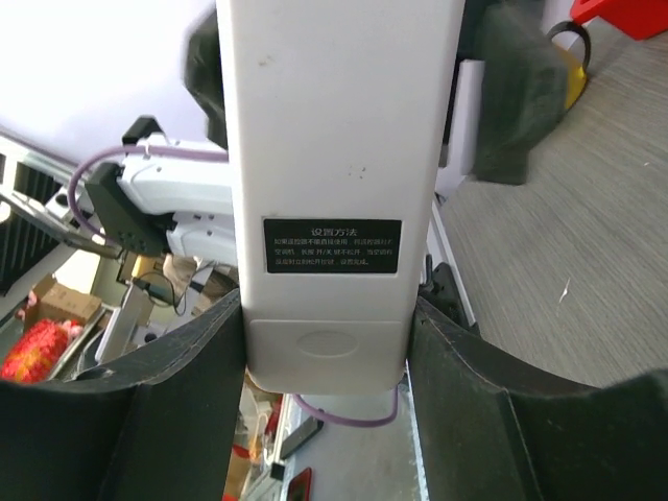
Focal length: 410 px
pixel of the remote control: (334, 125)
larger camera distance the surface at (411, 148) or the surface at (106, 63): The surface at (106, 63).
